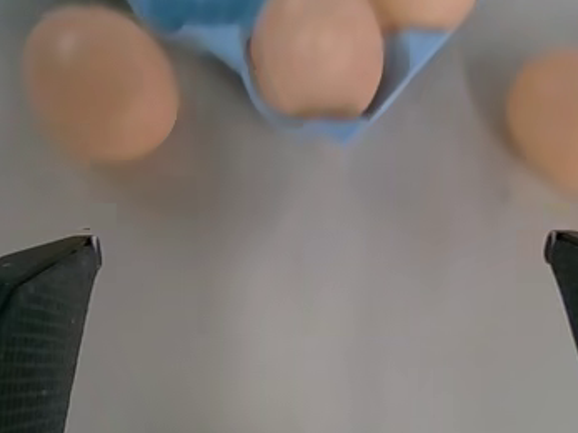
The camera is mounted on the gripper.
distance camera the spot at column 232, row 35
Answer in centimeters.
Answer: 16.5 cm.
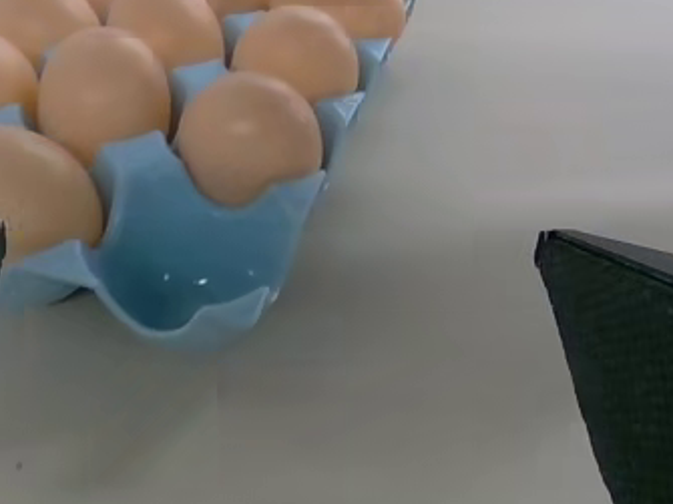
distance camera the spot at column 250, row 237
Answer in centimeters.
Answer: 17.0 cm.
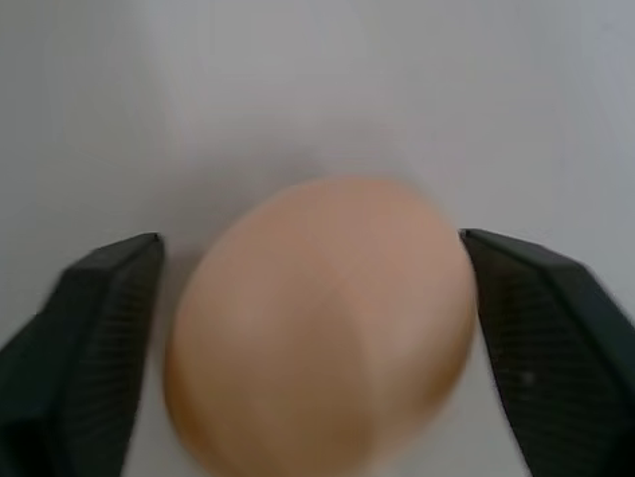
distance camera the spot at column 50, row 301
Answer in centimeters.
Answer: 6.6 cm.
